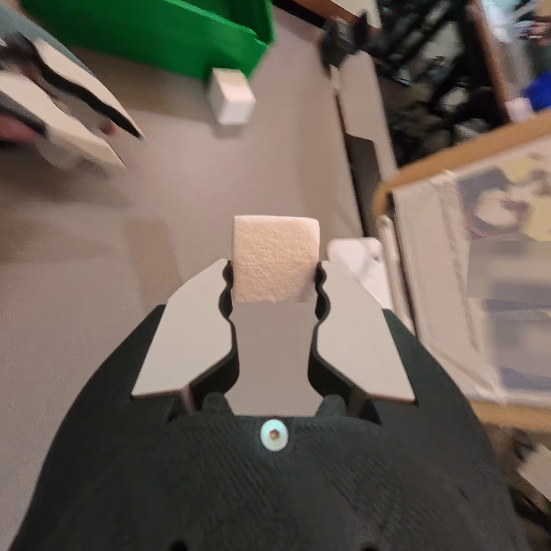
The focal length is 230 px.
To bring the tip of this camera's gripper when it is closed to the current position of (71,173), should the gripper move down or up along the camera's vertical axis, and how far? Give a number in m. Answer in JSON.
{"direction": "up", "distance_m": 0.118}

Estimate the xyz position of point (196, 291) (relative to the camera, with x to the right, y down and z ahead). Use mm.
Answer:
(-34, 7, 100)

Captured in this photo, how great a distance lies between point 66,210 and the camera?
27.6 cm

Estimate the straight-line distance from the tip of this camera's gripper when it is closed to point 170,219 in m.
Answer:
0.248

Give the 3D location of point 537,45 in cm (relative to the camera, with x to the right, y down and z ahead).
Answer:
(159.4, -139.7, 140.4)

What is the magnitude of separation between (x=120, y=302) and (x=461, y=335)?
0.421m

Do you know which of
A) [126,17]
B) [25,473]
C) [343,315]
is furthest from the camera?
[126,17]

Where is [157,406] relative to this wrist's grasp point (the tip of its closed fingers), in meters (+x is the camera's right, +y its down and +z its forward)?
(-0.030, 0.040, -0.087)

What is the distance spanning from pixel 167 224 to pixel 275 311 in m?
0.210

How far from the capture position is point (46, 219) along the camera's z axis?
0.266 metres

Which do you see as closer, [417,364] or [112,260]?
[417,364]

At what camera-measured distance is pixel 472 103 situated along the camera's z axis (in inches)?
51.47

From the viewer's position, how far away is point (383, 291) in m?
0.506

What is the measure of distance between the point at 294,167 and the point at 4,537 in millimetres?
590

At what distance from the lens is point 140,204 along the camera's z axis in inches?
12.39

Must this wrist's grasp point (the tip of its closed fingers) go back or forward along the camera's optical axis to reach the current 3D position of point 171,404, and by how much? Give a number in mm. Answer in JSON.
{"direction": "back", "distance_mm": 86}

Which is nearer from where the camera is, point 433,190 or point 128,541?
point 128,541

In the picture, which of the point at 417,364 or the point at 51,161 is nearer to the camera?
the point at 417,364

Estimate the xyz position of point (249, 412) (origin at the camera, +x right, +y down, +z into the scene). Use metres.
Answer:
(-0.038, 0.201, 0.338)

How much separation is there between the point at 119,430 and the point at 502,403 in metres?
0.377

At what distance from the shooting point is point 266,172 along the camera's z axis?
1.378ft

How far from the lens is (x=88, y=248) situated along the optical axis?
0.280 metres

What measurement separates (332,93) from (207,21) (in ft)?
1.118

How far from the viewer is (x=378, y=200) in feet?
1.139

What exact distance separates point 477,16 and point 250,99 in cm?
172.5

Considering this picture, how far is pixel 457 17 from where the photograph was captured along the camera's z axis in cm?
134.3

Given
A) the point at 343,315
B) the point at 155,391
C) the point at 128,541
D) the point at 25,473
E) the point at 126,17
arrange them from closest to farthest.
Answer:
the point at 128,541 → the point at 155,391 → the point at 343,315 → the point at 25,473 → the point at 126,17
